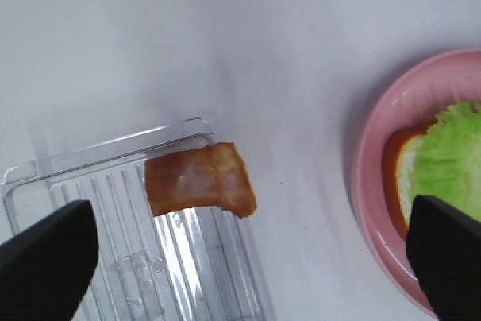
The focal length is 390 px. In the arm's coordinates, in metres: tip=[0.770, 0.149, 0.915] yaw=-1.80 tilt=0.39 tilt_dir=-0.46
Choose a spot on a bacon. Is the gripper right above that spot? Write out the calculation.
Bacon: at (207, 175)
Where the gripper would land: (230, 179)
Offset right in the picture: about -0.013 m
Offset up in the picture: about -0.006 m
Picture right, in the arm's axes = (cos(yaw), sin(yaw)) = (cos(-1.80), sin(-1.80)) = (-0.227, -0.974)
Picture up, in the arm's axes = (-sin(yaw), cos(yaw)) = (0.974, -0.227)
Move = offset right * picture right + offset up * picture up = -0.013 * (-0.227, -0.974) + (-0.006) * (0.974, -0.227) = (-0.003, 0.014) m
New position = tip + move = (0.770, 0.149) + (-0.003, 0.014) = (0.767, 0.163) m
Length of the move = sqrt((-0.003)^2 + 0.014^2) = 0.014 m
Lined up (within 0.02 m)? 0.014 < 0.02, so yes
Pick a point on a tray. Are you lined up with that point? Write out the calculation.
Tray: at (173, 271)
Where the gripper would land: (230, 179)
Offset right in the picture: about -0.037 m
Offset up in the picture: about -0.079 m
Picture right, in the arm's axes = (cos(yaw), sin(yaw)) = (cos(-1.80), sin(-1.80)) = (-0.227, -0.974)
Picture up, in the arm's axes = (-sin(yaw), cos(yaw)) = (0.974, -0.227)
Move = offset right * picture right + offset up * picture up = -0.037 * (-0.227, -0.974) + (-0.079) * (0.974, -0.227) = (-0.069, 0.054) m
New position = tip + move = (0.770, 0.149) + (-0.069, 0.054) = (0.701, 0.203) m
Length of the move = sqrt((-0.069)^2 + 0.054^2) = 0.088 m
Lined up (within 0.02 m)? 0.088 >= 0.02, so no
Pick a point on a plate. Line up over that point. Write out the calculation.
Plate: at (464, 74)
Where the gripper would land: (230, 179)
Offset right in the picture: about 0.191 m
Offset up in the picture: about 0.076 m
Picture right, in the arm's axes = (cos(yaw), sin(yaw)) = (cos(-1.80), sin(-1.80)) = (-0.227, -0.974)
Picture up, in the arm's axes = (-sin(yaw), cos(yaw)) = (0.974, -0.227)
Move = offset right * picture right + offset up * picture up = 0.191 * (-0.227, -0.974) + 0.076 * (0.974, -0.227) = (0.031, -0.203) m
New position = tip + move = (0.770, 0.149) + (0.031, -0.203) = (0.801, -0.054) m
Length of the move = sqrt(0.031^2 + (-0.203)^2) = 0.205 m
Already lined up (within 0.02 m)? 0.205 >= 0.02, so no
